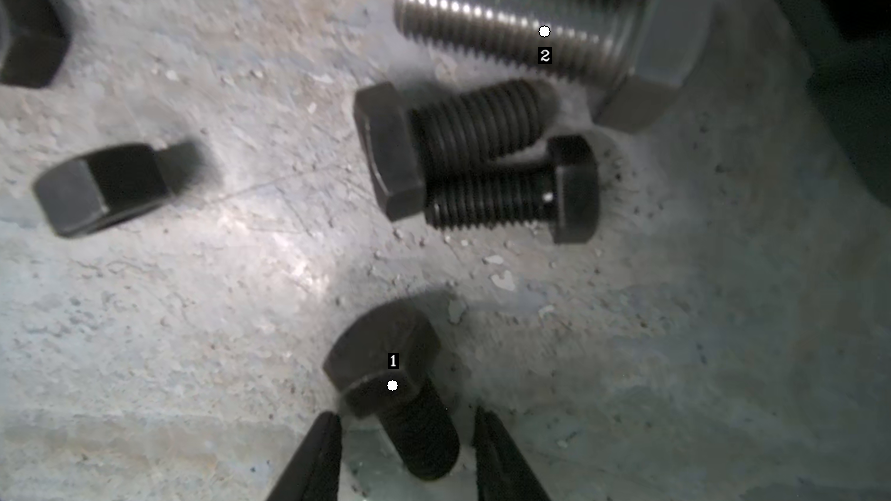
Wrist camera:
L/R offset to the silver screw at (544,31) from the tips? 25 millimeters to the right, more or less.
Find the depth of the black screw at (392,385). 74 millimeters from the camera.
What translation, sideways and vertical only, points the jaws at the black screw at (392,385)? Approximately 1 millimeter to the left and 27 millimeters up.
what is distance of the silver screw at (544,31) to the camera It's about 68 millimeters away.
